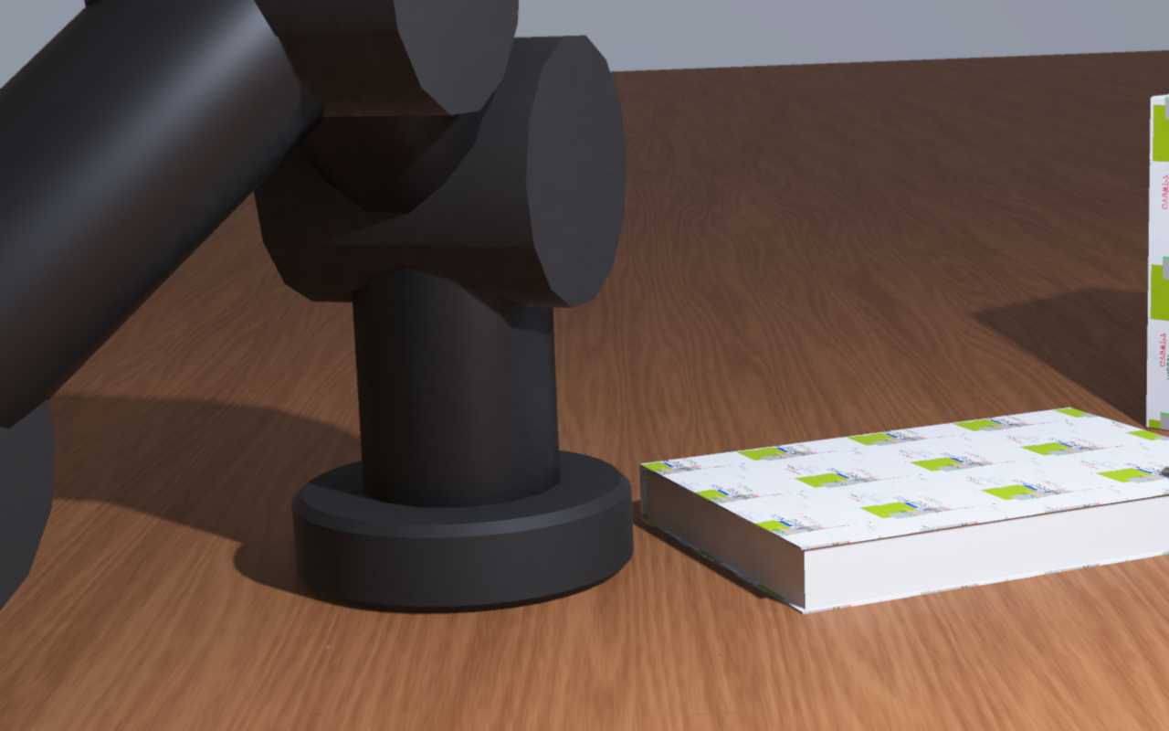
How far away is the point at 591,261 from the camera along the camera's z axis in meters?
0.805

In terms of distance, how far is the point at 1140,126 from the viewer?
114.65 inches

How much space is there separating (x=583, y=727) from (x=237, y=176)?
21.2 centimetres

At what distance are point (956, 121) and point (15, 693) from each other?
261.1 centimetres

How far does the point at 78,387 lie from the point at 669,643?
63.5 cm

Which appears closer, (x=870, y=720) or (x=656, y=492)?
(x=870, y=720)

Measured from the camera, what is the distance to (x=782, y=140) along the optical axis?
291.7cm

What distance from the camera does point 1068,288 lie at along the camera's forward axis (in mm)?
1493

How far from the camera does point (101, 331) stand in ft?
2.166

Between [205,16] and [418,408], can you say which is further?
[418,408]

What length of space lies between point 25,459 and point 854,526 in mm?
310

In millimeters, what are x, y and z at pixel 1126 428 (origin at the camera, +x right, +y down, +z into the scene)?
(247, 28, 925)

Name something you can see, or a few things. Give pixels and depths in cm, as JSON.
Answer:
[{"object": "book", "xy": [920, 506], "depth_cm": 80.4}]

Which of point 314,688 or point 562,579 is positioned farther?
point 562,579

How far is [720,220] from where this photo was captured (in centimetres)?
198.8

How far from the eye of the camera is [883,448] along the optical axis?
0.905 meters

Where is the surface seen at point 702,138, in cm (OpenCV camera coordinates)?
(17.5, -33.5, 300.6)

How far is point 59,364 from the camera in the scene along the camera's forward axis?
653mm
